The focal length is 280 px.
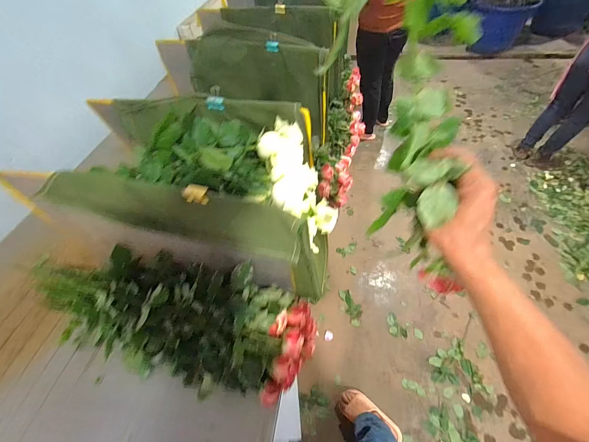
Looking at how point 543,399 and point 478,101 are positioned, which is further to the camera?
point 478,101

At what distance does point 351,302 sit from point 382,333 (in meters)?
0.206

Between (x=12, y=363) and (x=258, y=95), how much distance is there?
0.911 meters

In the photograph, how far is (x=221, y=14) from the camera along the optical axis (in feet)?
3.106

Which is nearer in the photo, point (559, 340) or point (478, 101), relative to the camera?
point (559, 340)

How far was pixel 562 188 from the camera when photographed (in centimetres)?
170.4

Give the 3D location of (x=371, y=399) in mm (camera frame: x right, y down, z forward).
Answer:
(322, 742, 1177)

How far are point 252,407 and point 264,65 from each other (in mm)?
829

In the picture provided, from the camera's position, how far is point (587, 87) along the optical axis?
4.853 ft

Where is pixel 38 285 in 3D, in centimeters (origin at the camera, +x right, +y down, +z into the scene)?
(-69.5, 17.3, 76.5)

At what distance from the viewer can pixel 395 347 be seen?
1.293 meters

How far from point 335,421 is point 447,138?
1230 mm

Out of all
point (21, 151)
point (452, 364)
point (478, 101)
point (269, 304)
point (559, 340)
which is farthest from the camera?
point (478, 101)

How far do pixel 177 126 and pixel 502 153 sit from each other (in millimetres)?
2196

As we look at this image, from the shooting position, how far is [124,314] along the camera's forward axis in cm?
61.3

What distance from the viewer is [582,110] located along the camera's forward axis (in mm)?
1540

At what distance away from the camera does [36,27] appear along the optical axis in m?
0.998

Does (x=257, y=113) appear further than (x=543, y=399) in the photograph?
Yes

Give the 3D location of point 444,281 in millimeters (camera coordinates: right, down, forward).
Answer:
(208, 83, 389)

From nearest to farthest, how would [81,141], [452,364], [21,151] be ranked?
[21,151] < [452,364] < [81,141]

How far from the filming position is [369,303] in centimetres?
142.8

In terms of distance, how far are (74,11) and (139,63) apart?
1.482ft

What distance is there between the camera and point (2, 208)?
3.183 feet
